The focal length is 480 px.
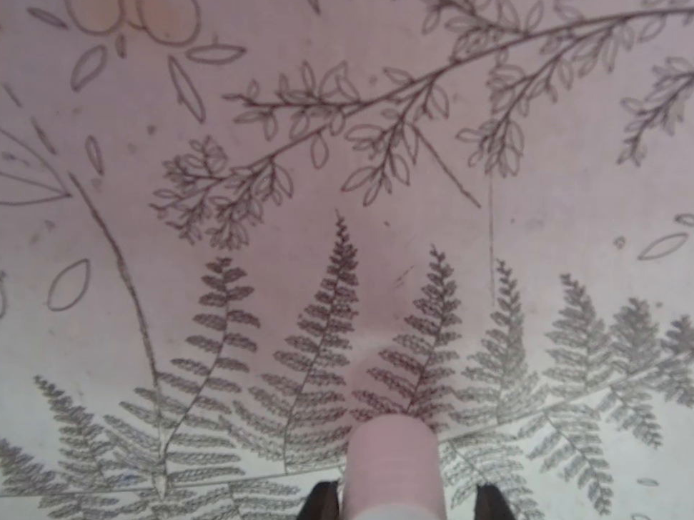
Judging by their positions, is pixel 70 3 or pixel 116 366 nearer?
pixel 70 3

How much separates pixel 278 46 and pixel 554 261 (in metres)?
0.057

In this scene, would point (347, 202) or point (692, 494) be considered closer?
point (347, 202)

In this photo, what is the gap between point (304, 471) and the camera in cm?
10.7

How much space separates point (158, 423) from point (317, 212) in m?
0.054

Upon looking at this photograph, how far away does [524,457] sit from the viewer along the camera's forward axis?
4.00 inches

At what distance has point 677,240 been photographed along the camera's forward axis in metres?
0.078

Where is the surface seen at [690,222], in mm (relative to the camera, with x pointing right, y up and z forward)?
(61, 6, 77)

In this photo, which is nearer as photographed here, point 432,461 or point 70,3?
point 70,3

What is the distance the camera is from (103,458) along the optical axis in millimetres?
110

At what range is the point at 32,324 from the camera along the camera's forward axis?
97 mm

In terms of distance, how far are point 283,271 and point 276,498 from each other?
5.2 cm

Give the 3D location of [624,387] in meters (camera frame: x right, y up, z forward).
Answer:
(0.057, -0.025, 0.092)

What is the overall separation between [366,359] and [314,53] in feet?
0.173

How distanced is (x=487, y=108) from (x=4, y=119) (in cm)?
7.5

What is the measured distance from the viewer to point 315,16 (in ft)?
0.230

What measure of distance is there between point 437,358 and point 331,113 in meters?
0.048

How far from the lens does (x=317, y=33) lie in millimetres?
71

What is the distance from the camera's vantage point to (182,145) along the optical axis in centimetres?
8.0

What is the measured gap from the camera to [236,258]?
8.8 cm

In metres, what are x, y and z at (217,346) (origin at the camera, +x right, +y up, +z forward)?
(-0.023, -0.015, 0.096)
